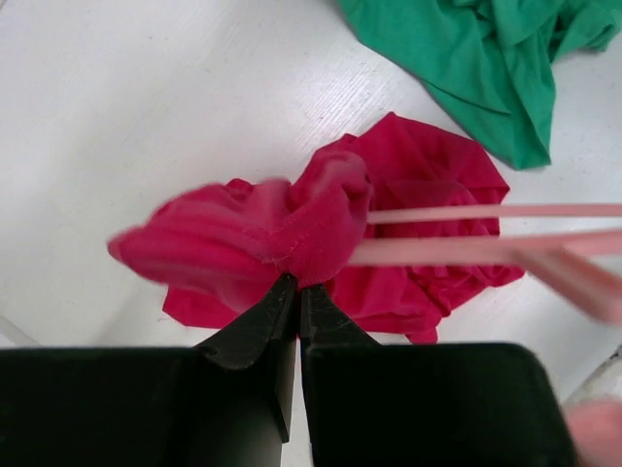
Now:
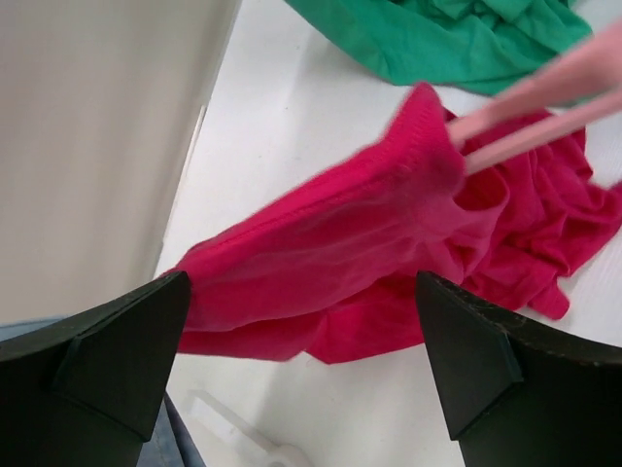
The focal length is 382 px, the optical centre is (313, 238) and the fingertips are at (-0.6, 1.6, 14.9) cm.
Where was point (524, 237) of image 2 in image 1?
[427, 279]
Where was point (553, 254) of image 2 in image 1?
[442, 300]
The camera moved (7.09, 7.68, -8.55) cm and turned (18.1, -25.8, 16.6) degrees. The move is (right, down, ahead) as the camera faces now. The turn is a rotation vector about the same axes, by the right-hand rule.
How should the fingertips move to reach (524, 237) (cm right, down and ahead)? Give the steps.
Match in image 1: (427, 279)
Lens distortion: small
Corrected for the turn = (427, 279) rotated by (-18.1, 25.8, -16.6) degrees = (718, 363)
Shift in x = 718 − 524 = 194 px
Pixels from centre = 718 − 313 = 405 px
Depth = (focal length × move right − pixels from centre × move ahead) ÷ shift = (382 × 7.09 − 405 × (-8.55)) ÷ 194 = (2708.38 − (-3462.75)) ÷ 194 = 6171.13 ÷ 194 = 31.8 cm
Right of the camera = (x − centre x) × depth ÷ focal length = (524 − 313) × 31.8 ÷ 382 = 17.6 cm
Down from the camera = (y − centre y) × depth ÷ focal length = (237 − 238) × 31.8 ÷ 382 = -0.1 cm
From the fingertips = (right, down, depth) − fingertips = (17.6, -0.1, 31.8) − (-0.6, 1.6, 14.9) = (18.2, -1.7, 16.9) cm
Would the fingertips close on that exact spot? no
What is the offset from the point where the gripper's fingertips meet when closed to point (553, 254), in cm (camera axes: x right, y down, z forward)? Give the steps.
Match in image 1: (442, 300)
Lens distortion: small
Corrected for the turn = (442, 300) rotated by (-18.1, 25.8, -16.6) degrees = (765, 390)
Shift in x = 765 − 553 = 212 px
Pixels from centre = 765 − 313 = 452 px
Depth = (focal length × move right − pixels from centre × move ahead) ÷ shift = (382 × 7.09 − 452 × (-8.55)) ÷ 212 = (2708.38 − (-3864.6)) ÷ 212 = 6572.98 ÷ 212 = 31.0 cm
Right of the camera ≈ 19.7 cm
Down from the camera ≈ 1.3 cm
From the fingertips = (right, down, depth) − fingertips = (19.7, 1.3, 31.0) − (-0.6, 1.6, 14.9) = (20.3, -0.3, 16.1) cm
Would the fingertips close on that exact spot? no
